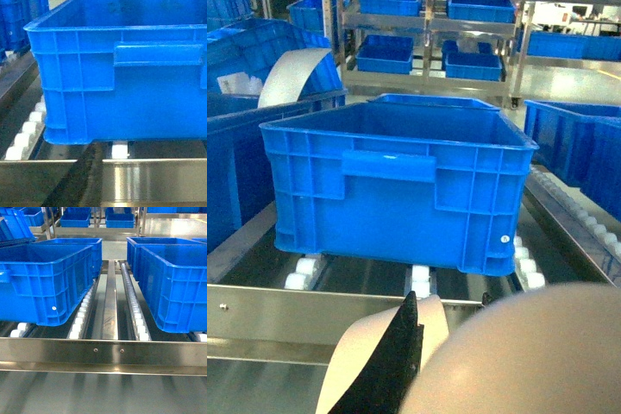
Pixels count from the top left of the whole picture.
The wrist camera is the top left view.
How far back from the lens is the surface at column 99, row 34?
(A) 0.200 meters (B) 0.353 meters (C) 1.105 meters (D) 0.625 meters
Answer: (B)
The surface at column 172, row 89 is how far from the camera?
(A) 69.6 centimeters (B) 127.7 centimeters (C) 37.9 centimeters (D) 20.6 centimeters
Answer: (C)
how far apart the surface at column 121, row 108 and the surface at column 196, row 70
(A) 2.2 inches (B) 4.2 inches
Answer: (B)
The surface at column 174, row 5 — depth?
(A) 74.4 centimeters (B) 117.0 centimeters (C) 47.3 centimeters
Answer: (A)
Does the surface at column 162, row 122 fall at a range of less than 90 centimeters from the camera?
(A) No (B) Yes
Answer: (B)
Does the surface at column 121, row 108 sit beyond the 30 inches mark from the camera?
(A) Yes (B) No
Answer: (B)
